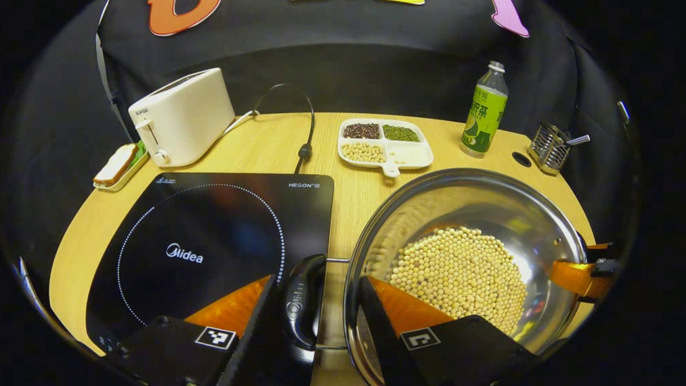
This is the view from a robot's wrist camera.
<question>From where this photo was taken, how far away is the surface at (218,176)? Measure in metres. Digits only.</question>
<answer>0.248</answer>
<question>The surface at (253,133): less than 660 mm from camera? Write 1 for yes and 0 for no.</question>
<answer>1</answer>
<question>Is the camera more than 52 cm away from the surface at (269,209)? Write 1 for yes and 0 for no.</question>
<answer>0</answer>
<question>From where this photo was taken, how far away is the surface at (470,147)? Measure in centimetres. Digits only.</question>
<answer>35.9</answer>
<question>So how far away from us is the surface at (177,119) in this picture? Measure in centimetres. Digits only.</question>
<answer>26.7</answer>
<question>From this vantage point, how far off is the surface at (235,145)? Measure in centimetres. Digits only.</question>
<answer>39.3</answer>
